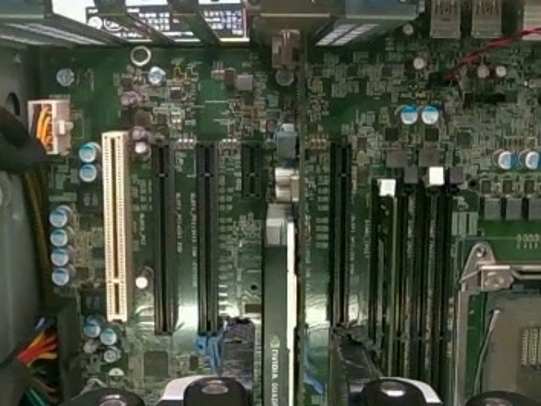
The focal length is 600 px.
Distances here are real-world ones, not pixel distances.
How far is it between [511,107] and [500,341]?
0.11m

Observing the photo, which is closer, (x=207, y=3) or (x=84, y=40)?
(x=207, y=3)

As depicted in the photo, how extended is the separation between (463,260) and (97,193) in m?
0.17

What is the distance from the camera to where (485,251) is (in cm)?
28.7

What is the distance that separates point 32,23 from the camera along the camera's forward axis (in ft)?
0.57

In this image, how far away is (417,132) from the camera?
27.6cm

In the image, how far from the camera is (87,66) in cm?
26.8

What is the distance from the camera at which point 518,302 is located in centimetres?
29.1

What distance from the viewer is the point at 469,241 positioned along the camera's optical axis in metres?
0.29

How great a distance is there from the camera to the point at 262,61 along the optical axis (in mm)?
270

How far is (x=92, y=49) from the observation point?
26.7 cm

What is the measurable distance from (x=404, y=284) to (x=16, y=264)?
17.5 cm

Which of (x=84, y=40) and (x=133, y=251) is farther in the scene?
(x=133, y=251)

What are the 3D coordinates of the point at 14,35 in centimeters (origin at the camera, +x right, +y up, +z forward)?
(-9.2, 6.0, 21.0)

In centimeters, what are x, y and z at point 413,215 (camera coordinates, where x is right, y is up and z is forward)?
(6.6, -0.6, 28.2)

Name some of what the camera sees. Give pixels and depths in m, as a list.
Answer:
- gpu [280,316]: 0.212 m

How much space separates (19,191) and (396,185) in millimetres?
167
